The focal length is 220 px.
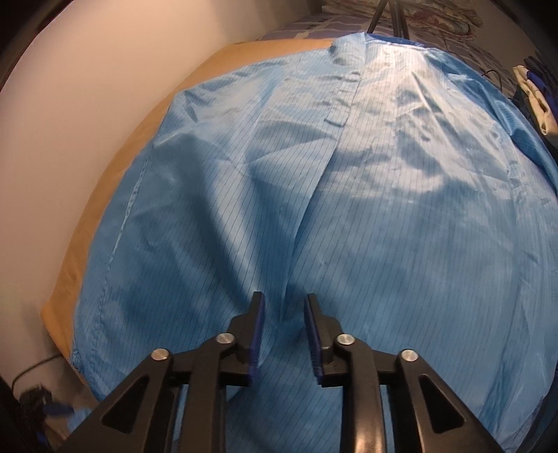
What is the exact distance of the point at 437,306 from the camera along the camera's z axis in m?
0.122

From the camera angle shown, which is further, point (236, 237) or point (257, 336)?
point (236, 237)

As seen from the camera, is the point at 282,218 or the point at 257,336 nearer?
the point at 257,336

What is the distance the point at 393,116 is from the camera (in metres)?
0.198

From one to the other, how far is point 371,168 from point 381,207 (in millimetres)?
41

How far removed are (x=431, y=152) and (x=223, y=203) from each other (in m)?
0.225

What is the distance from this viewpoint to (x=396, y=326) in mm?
124

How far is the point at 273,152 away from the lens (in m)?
0.204

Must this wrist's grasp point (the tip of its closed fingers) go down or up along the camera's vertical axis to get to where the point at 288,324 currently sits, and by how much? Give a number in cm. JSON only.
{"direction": "down", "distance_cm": 2.5}

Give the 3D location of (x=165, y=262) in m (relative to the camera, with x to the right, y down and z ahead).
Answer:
(-0.106, 0.025, 0.180)

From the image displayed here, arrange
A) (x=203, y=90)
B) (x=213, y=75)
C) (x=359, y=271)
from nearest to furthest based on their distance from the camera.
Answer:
(x=359, y=271), (x=203, y=90), (x=213, y=75)

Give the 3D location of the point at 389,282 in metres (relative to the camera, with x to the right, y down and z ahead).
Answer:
(0.081, 0.034, 0.141)

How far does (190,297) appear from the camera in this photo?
16.4 centimetres

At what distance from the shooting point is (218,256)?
6.75 inches

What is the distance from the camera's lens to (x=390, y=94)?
8.44 inches

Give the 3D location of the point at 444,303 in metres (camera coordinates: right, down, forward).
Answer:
(0.126, 0.051, 0.121)

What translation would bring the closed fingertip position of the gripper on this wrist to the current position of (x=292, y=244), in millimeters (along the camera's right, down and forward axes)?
(9, -31, 33)

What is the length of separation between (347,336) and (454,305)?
118mm

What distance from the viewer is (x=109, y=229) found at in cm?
21.6

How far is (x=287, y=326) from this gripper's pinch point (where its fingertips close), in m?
0.030

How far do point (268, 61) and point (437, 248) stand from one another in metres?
0.400

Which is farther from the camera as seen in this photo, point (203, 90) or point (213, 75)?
point (213, 75)

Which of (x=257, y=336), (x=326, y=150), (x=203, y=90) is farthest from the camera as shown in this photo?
(x=203, y=90)

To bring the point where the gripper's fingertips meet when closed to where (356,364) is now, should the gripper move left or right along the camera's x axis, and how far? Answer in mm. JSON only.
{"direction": "right", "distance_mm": 25}

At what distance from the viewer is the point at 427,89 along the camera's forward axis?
210 mm

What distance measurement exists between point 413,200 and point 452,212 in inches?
1.69

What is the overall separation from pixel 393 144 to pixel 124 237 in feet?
1.035
